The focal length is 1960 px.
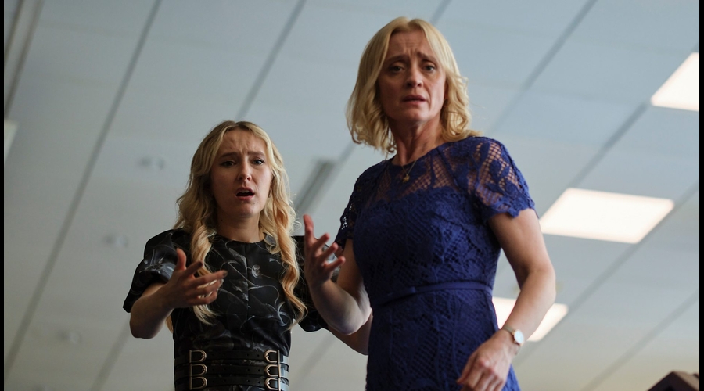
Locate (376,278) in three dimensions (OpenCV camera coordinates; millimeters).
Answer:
(51, 174, 4079)

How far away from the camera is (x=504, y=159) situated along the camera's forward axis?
4056 millimetres

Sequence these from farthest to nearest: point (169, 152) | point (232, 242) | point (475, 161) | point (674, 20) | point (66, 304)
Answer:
point (66, 304) > point (169, 152) > point (674, 20) > point (232, 242) > point (475, 161)

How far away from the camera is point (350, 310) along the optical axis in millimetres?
4407

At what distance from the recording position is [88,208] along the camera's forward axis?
14.0 meters

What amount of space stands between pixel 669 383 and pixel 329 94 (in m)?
8.14

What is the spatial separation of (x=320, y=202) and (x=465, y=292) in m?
10.2

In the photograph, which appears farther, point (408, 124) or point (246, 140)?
point (246, 140)

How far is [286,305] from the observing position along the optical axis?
5080 mm

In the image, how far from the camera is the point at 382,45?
4.43 metres

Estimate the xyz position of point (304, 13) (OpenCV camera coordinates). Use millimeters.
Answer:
(-245, -940, 10105)

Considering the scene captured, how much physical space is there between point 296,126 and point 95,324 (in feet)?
20.4

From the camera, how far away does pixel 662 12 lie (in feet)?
33.0

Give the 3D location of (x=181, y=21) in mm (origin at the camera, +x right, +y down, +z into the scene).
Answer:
(-891, -908, 10198)

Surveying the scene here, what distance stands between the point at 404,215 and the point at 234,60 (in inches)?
270

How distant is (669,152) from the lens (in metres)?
12.6

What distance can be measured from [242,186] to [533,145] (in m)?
7.35

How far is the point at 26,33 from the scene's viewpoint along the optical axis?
1043 centimetres

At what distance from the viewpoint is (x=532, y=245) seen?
3.88m

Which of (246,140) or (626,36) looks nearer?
(246,140)

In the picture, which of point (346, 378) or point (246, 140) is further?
point (346, 378)

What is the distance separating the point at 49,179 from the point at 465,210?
31.4 ft

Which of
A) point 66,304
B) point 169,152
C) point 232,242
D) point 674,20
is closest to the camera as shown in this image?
point 232,242
